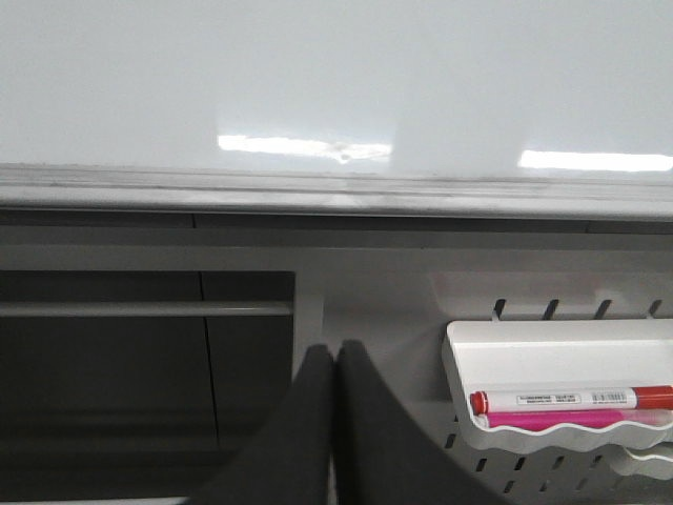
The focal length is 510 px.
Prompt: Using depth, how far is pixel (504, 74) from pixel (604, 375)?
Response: 8.7 inches.

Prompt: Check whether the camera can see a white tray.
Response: Yes.

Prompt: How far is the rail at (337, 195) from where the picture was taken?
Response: 10.1 inches.

